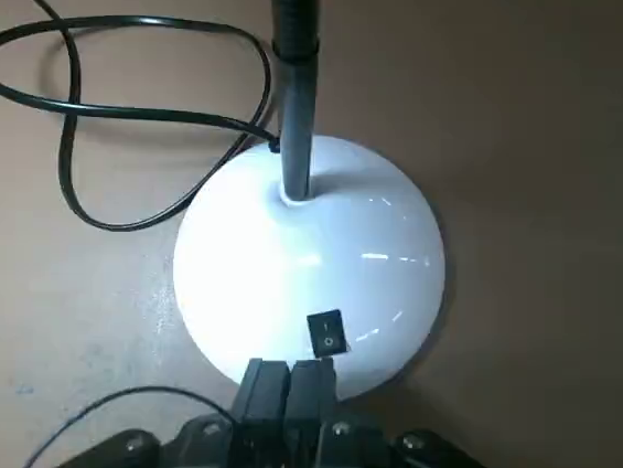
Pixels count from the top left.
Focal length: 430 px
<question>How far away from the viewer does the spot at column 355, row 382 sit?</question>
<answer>Around 20.8 centimeters</answer>
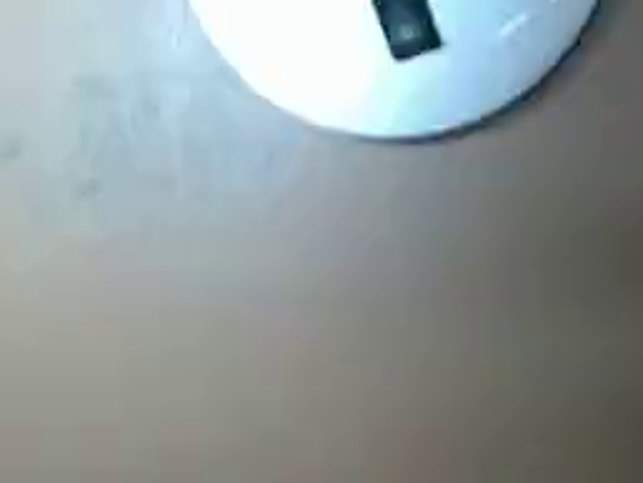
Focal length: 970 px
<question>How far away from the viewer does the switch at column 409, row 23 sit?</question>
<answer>Around 28.4 centimeters</answer>
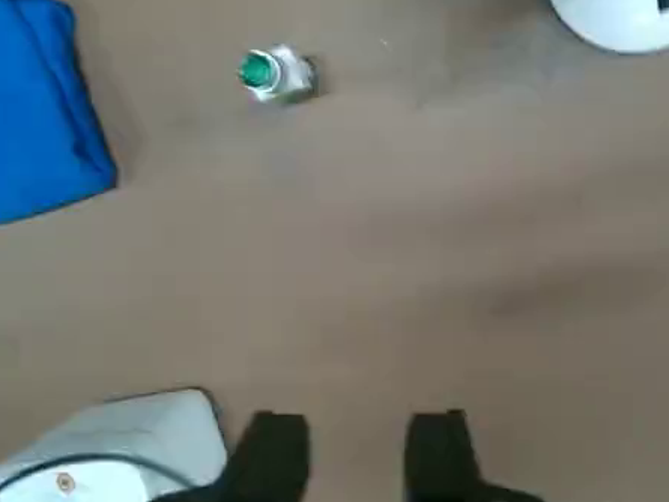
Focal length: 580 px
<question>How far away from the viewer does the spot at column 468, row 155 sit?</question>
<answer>Around 45.9 centimeters</answer>
